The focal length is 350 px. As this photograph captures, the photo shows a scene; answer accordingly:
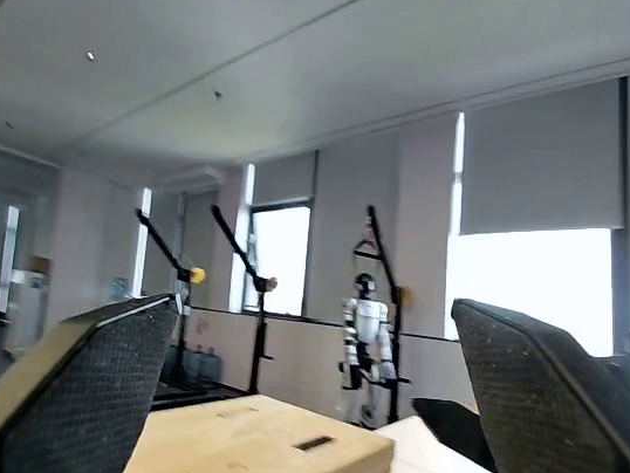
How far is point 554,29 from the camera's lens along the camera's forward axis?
1.850 meters

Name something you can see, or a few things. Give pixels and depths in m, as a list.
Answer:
- seat board (244, 450): 0.265 m

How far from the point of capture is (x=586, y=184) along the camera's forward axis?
2014mm

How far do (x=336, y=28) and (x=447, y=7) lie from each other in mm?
577

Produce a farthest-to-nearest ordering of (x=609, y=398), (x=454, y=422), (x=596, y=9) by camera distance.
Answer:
(x=596, y=9)
(x=454, y=422)
(x=609, y=398)

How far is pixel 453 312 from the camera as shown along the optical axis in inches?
3.80

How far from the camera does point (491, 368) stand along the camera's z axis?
7.5 cm

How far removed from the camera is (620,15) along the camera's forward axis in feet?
5.589

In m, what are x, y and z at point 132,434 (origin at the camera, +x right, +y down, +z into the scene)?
(-0.040, 0.043, 0.074)

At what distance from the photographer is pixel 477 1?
1.797 metres

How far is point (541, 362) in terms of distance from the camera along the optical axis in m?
0.059

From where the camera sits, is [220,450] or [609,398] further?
[220,450]

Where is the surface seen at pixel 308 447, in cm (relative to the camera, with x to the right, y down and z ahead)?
(-0.5, 17.2, 27.3)

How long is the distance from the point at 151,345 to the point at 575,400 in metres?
0.084

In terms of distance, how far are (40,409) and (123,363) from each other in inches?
0.77

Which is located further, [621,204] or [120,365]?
[621,204]

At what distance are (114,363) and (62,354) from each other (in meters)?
0.010

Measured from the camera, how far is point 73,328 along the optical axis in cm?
6.6
